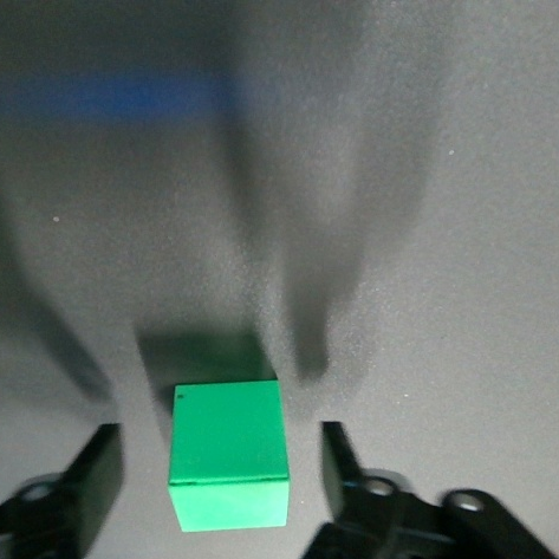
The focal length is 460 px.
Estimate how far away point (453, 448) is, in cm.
19.3
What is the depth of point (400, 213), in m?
0.11
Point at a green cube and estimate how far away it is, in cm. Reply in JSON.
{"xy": [228, 461], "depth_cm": 13.2}
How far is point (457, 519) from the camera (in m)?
0.10
